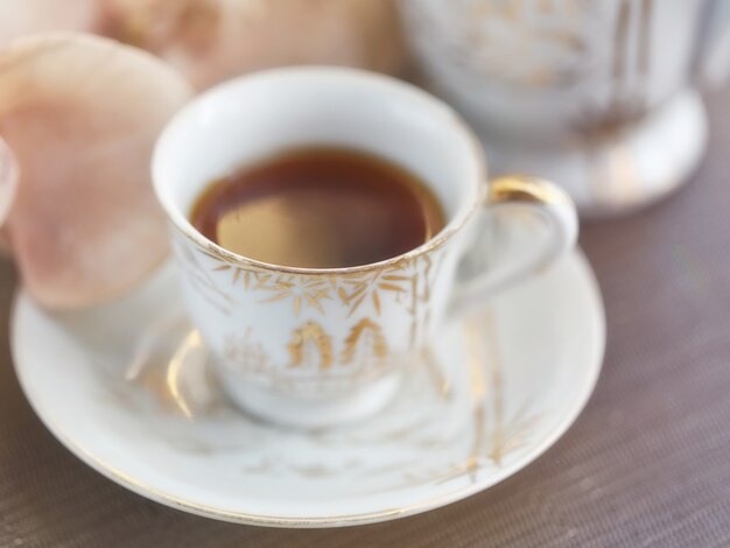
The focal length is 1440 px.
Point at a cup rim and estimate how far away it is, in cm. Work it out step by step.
Location: (336, 271)
Opposite edges: (154, 180), (485, 166)
Size in the image = √((485 - 154)² + (180 - 166)²) = 331 px
Real size ≈ 6.4 cm
Distance = focal length · real size / size in the image = 1440 · 6.4 / 331 = 27.8 cm
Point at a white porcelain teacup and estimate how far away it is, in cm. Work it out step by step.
Location: (356, 306)
Opposite edges: (209, 344), (468, 131)
Size in the image = √((468 - 209)² + (344 - 131)²) = 335 px
Real size ≈ 6.8 cm
Distance = focal length · real size / size in the image = 1440 · 6.8 / 335 = 29.2 cm
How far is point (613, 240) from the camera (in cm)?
34.1
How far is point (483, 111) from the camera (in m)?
0.345
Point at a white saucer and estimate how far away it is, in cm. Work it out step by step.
Location: (315, 471)
Opposite edges: (40, 415), (590, 392)
Size in the image = √((590 - 40)² + (415 - 392)²) = 550 px
Real size ≈ 11.3 cm
Distance = focal length · real size / size in the image = 1440 · 11.3 / 550 = 29.6 cm
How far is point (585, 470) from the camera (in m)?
0.290
